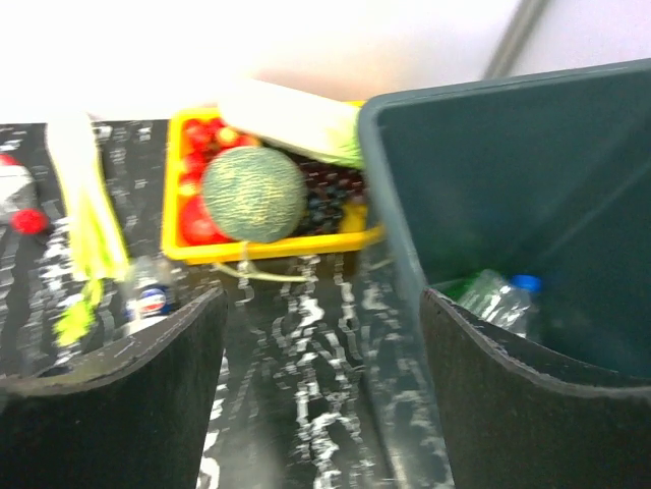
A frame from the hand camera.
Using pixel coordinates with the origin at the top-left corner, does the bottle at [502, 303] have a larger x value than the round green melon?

yes

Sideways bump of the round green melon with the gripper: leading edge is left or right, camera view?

left

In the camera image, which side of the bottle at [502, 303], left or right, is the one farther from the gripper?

right

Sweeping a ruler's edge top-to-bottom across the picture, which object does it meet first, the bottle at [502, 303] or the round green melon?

the round green melon

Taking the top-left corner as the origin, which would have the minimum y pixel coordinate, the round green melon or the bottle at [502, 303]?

the round green melon

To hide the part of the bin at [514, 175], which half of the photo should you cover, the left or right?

right

